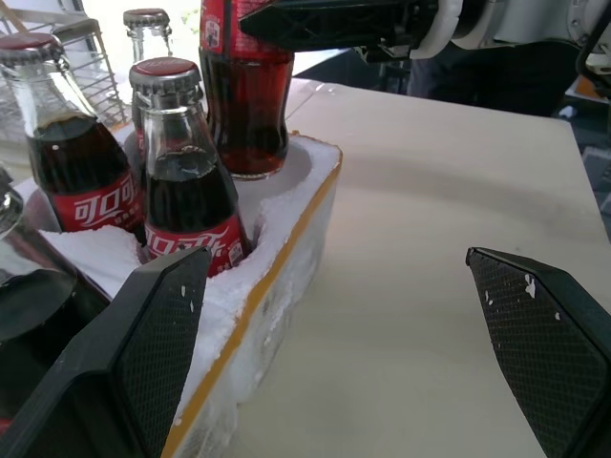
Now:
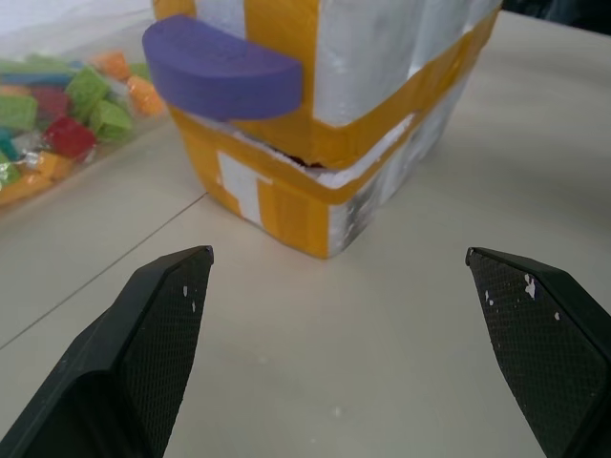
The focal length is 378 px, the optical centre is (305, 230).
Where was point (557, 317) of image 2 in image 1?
on the gripper
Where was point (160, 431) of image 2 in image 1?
on the gripper
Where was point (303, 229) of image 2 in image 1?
out of view
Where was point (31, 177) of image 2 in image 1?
out of view
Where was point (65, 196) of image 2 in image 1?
out of view
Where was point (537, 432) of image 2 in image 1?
on the gripper
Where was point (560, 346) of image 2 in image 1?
on the gripper
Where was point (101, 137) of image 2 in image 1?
out of view
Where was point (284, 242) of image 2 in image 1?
out of view
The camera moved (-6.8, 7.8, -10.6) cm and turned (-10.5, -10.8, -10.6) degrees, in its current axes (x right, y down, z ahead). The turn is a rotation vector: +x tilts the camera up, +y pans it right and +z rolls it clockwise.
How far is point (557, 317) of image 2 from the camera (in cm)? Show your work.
In image 1: it moves with the camera, so can't triangulate
Depth ≈ 6.7 cm
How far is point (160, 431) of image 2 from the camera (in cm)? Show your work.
In image 1: it moves with the camera, so can't triangulate
Depth ≈ 6.8 cm
